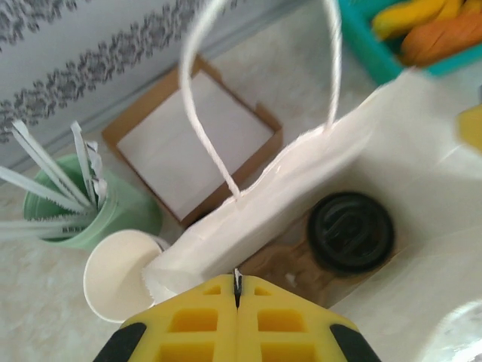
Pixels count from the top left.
Measured from the camera, the closer of the mint-green holder @ (129,207) and the shallow brown box @ (134,115) is the mint-green holder.
The black lid @ (350,228) measures 8.8 centimetres across.
Looking through the camera, the black lid @ (350,228) is about 31.7 centimetres away.
